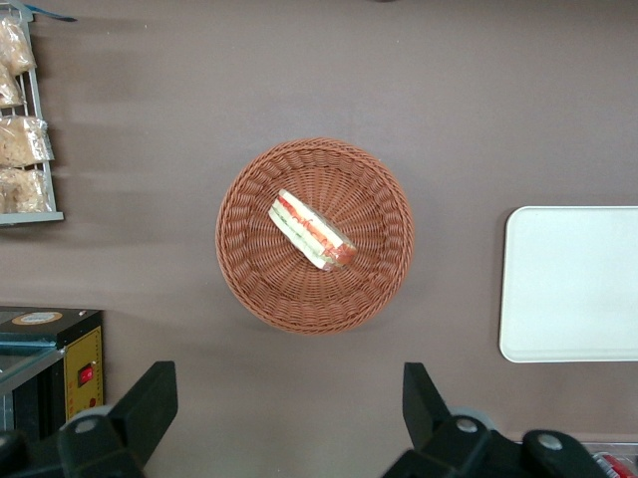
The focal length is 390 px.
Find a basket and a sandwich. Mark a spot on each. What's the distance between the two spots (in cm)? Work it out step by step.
Basket: pixel (250, 269), depth ~ 61.2 cm
Sandwich: pixel (311, 232), depth ~ 52.3 cm
Difference in the image plane ~ 11.3 cm
Depth difference = 61.2 - 52.3 = 8.9 cm
Total distance = sqrt(difference in the image plane**2 + depth difference**2) = sqrt(11.3**2 + 8.9**2) = 14.4 cm
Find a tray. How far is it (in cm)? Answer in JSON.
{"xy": [572, 284], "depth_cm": 64.6}
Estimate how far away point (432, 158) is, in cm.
61.8
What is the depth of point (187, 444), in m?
0.666
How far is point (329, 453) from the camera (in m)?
0.674
